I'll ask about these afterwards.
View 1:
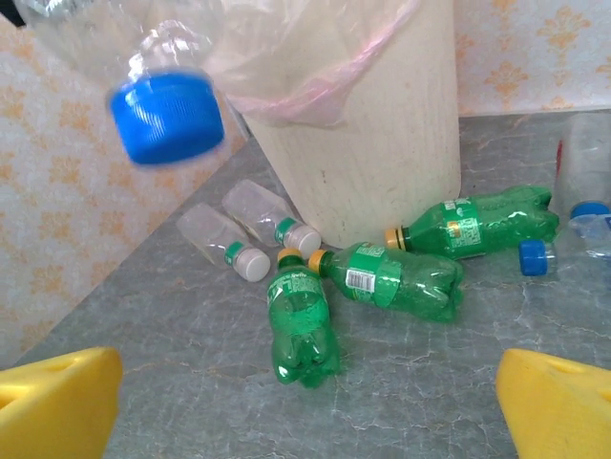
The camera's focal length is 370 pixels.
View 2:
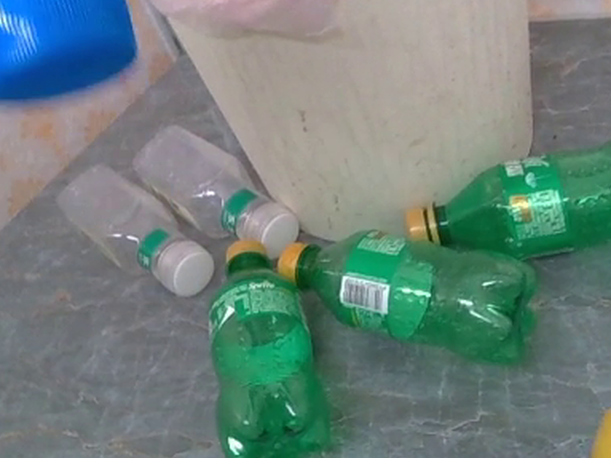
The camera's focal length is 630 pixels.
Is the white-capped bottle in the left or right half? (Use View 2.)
left
